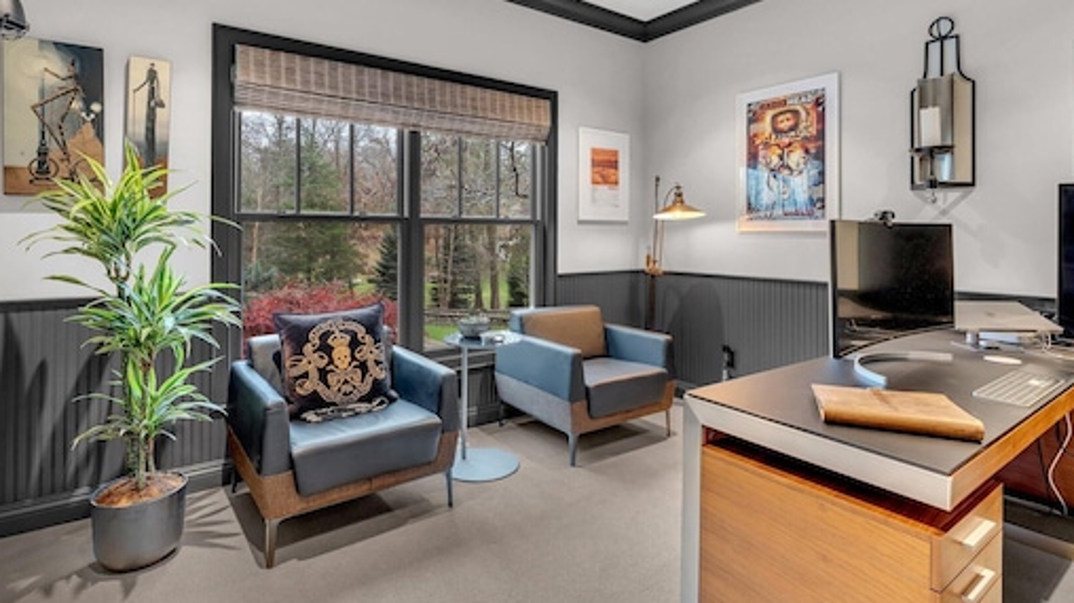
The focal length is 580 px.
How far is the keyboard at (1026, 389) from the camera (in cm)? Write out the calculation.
Edge pixels: (972, 395), (1068, 383)
Real span ≈ 28.6 cm
Span in pixels = √((1068 - 972)² + (395 - 383)²) = 97 px
Depth = focal length × real span / span in pixels = 580 × 28.6 / 97 = 171.0 cm
